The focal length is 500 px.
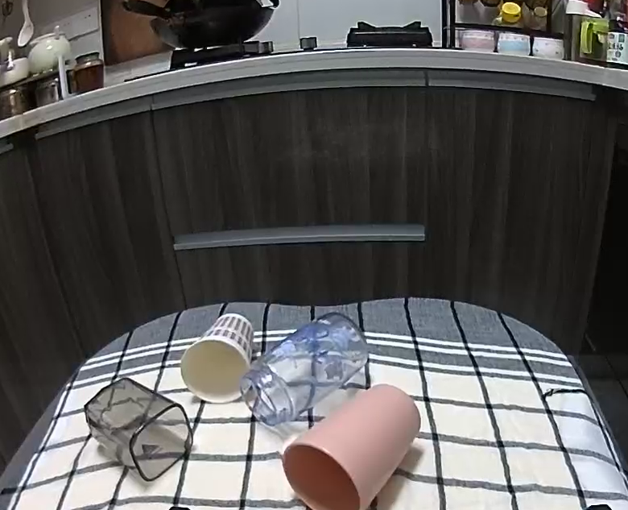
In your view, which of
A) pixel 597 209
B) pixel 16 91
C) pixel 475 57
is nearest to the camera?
pixel 475 57

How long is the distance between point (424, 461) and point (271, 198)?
796 millimetres

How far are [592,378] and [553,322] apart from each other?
16.6cm

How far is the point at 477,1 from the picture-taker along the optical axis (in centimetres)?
128.6

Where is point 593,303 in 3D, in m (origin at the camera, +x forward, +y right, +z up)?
(1.019, 0.642, -0.087)

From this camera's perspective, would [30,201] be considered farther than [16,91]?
No

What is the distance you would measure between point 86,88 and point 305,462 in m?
1.522

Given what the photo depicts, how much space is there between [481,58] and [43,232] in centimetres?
111.5

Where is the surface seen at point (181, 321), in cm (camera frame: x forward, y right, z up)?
(66.4, -18.3, -8.5)

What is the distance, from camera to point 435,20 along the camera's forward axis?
1391 mm

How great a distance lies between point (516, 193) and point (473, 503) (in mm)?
811

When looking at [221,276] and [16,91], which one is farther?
[16,91]

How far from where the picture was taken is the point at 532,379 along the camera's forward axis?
0.471 m

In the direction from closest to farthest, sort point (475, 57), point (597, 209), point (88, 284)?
point (475, 57) < point (597, 209) < point (88, 284)

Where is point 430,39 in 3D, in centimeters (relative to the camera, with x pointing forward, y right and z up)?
(109.5, 25.2, 53.0)

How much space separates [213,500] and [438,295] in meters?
0.852

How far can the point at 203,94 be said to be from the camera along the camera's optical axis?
1024mm

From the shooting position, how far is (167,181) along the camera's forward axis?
1.114 meters

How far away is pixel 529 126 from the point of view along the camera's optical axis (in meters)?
0.948

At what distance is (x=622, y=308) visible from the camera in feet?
2.820

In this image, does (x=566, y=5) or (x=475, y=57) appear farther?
(x=566, y=5)

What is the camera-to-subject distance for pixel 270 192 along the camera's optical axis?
1094mm

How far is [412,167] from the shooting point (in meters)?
1.028
